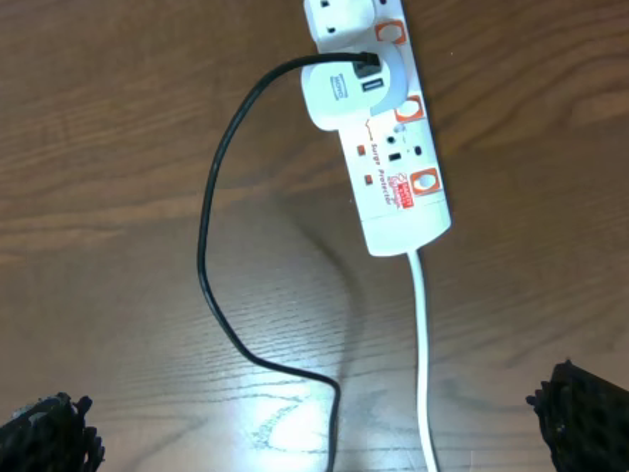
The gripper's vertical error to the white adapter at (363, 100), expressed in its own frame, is 0.035 m up.
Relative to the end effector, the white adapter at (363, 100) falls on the right.
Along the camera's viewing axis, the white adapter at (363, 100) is 0.303 m out.
